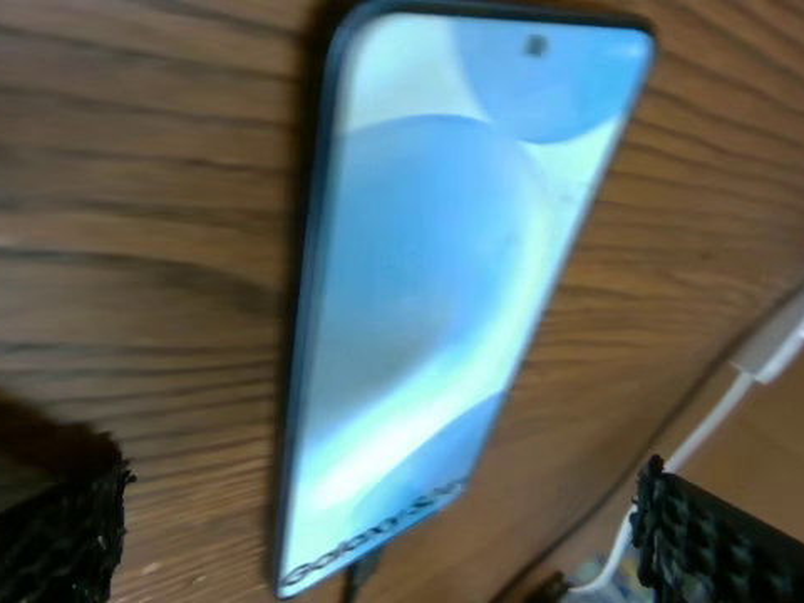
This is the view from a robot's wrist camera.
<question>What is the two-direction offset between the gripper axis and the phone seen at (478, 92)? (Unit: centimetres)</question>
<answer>Right by 1.6 cm / up by 6.4 cm</answer>
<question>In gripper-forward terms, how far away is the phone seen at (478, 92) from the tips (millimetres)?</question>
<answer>~21 mm</answer>
